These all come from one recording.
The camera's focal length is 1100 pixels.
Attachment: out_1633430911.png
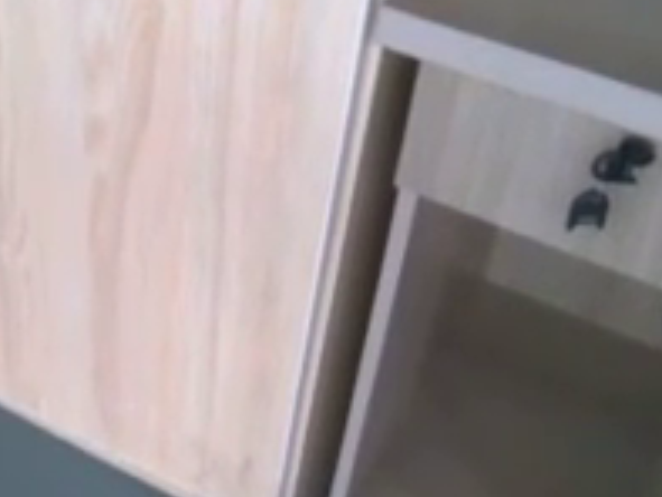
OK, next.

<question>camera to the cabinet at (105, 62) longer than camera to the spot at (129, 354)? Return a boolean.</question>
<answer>False</answer>
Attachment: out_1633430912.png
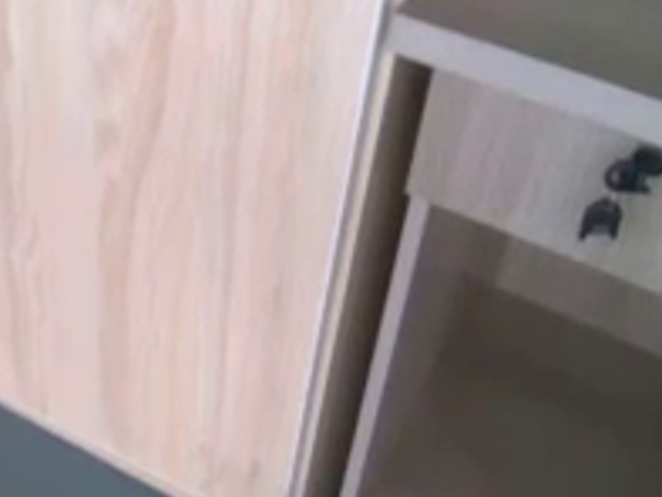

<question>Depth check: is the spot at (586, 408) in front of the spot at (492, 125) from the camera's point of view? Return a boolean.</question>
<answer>False</answer>
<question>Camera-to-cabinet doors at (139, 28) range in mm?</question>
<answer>681</answer>
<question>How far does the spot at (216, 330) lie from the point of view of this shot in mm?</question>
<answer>811</answer>
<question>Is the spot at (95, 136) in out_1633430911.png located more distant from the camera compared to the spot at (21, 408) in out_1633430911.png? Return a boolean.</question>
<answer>False</answer>
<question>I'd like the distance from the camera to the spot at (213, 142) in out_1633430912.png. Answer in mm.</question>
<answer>710</answer>
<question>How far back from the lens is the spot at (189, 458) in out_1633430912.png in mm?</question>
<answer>920</answer>
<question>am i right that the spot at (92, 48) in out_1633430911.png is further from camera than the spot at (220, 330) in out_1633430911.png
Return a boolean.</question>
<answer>False</answer>
